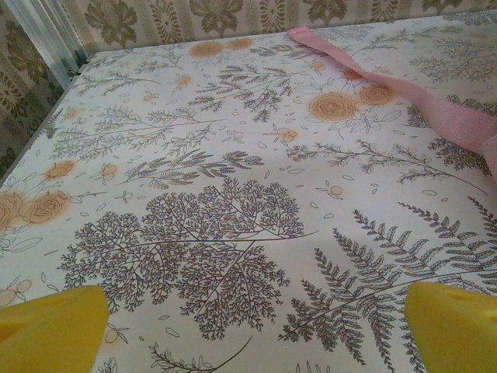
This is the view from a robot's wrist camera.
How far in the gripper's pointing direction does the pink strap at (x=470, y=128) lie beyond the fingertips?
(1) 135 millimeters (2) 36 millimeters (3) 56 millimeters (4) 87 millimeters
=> 1
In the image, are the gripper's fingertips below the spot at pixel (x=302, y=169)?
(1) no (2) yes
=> 2
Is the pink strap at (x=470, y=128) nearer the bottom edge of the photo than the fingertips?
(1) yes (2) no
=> 2
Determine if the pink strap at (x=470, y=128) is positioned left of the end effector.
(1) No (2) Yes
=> 1
